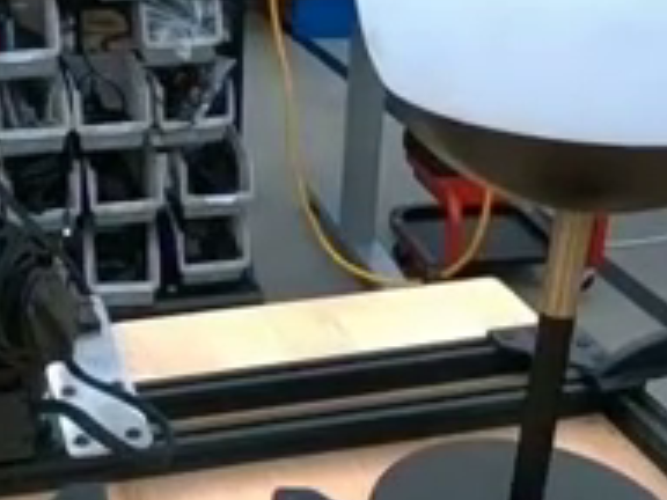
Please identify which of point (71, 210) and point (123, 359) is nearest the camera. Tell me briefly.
Comparing point (71, 210) with point (123, 359), the nearer to the camera is point (123, 359).
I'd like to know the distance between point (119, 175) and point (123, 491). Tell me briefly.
The actual distance between point (119, 175) and point (123, 491) is close to 169.6 cm.
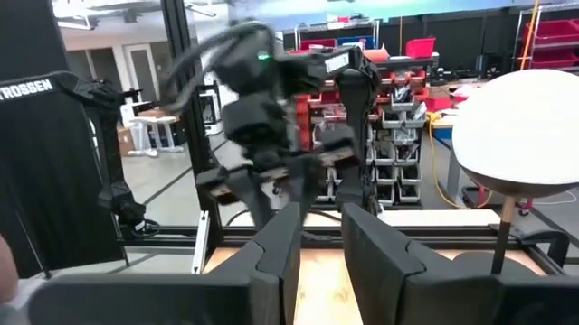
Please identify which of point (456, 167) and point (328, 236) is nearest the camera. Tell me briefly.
Comparing point (456, 167) with point (328, 236), the nearer to the camera is point (328, 236).
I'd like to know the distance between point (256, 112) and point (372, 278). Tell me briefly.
The actual distance between point (256, 112) and point (372, 278) is close to 22.9 cm.
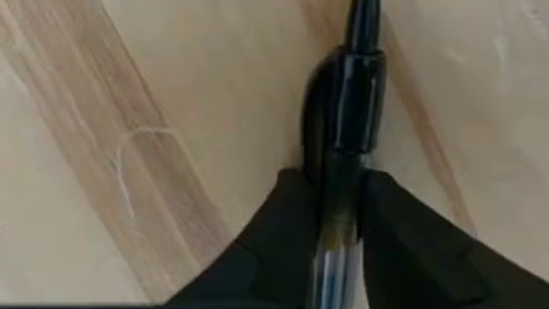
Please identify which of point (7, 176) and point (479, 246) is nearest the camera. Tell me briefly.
Comparing point (7, 176) with point (479, 246), the nearer to the camera is point (479, 246).
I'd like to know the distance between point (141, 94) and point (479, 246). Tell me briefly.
The actual distance between point (141, 94) and point (479, 246) is close to 5.6 cm.
